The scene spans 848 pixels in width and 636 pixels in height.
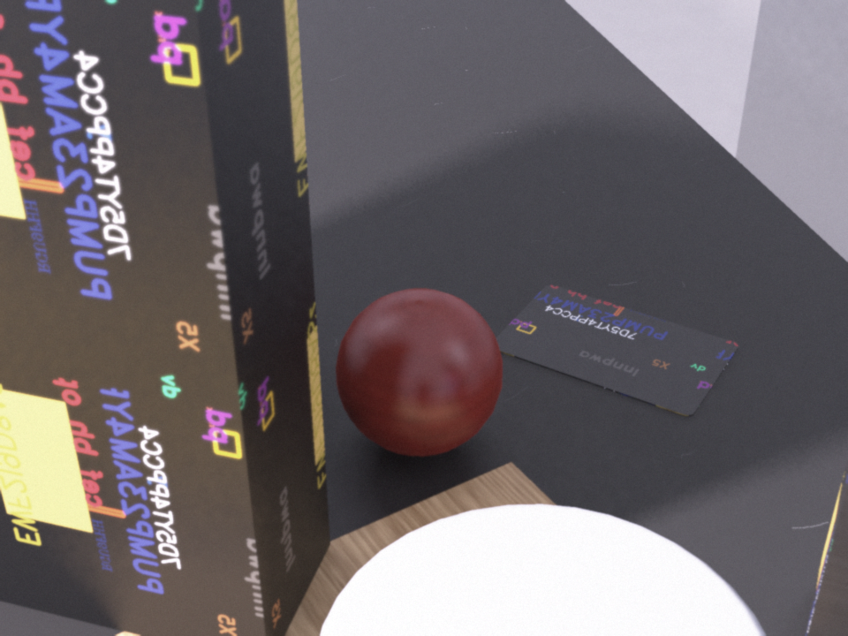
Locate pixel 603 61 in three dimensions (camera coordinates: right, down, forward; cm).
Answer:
(10.7, -15.3, 72.9)

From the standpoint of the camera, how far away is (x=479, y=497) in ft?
1.38

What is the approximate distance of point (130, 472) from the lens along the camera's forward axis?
32.8 centimetres

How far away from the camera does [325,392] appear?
0.47 meters

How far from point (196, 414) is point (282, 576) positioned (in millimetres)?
72

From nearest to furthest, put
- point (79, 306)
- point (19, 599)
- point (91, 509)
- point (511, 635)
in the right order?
point (511, 635) < point (79, 306) < point (91, 509) < point (19, 599)

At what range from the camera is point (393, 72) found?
0.71 m

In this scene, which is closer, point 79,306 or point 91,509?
point 79,306

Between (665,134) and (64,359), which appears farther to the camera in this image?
(665,134)

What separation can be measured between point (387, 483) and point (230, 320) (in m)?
0.15

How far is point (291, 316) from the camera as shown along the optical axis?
32.8cm

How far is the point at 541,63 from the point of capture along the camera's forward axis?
727mm

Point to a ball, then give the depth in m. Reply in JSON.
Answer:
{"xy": [419, 372], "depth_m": 0.400}

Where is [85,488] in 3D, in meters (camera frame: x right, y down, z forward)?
(-0.094, 0.047, 0.338)

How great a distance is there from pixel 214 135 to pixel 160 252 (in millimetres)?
35

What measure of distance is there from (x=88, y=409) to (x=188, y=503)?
1.45 inches

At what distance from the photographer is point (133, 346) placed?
0.30 meters

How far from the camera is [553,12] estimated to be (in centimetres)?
79.4
